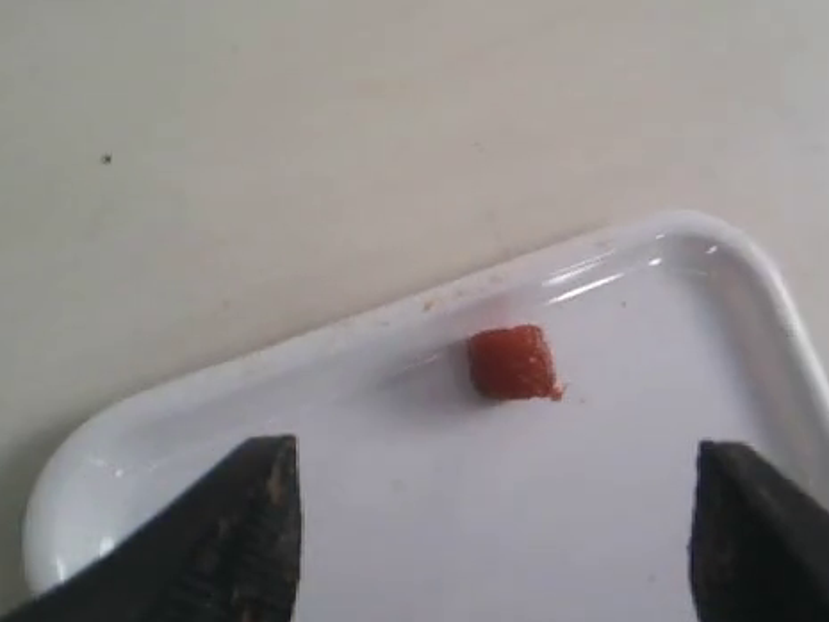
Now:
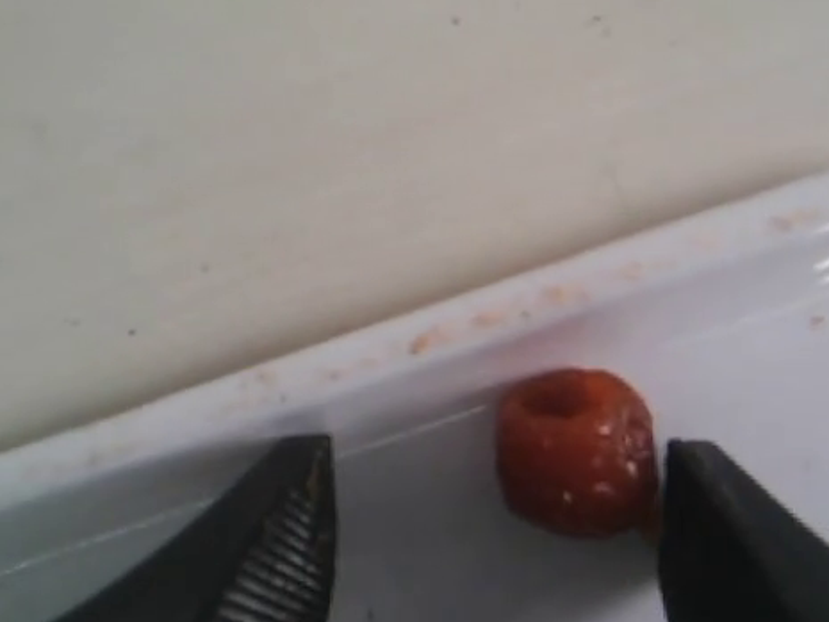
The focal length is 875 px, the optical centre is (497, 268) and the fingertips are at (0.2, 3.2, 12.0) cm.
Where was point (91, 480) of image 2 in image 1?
[246, 386]
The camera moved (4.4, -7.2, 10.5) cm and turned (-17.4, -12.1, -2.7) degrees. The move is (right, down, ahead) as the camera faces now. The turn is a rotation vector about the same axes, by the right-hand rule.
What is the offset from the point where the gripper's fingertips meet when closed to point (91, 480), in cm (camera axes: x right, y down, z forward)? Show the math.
Match in image 1: (246, 386)
Lens distortion: small
Without the rotation = (246, 386) rotated by (17.4, 12.1, 2.7) degrees = (439, 110)
Parallax in y = 110 - 480 = -370 px
Pixels from centre = 110 - 268 = -158 px
Depth = (focal length * move down - pixels from centre * move ahead) / parallax = (875 * (-7.2) - (-158) * 10.5) / (-370) = (-6300 - (-1659)) / (-370) = -4641 / (-370) = 12.5 cm
Right of the camera = (x - centre x) * depth / focal length = (91 - 497) * 12.5 / 875 = -5.8 cm
Down from the camera = (y - centre y) * depth / focal length = (480 - 268) * 12.5 / 875 = 3.0 cm
Offset = (right, down, depth) - fingertips = (-5.8, 3.0, 12.5) - (0.2, 3.2, 12.0) = (-6.0, -0.2, 0.5) cm
Would the fingertips close on that exact spot? no
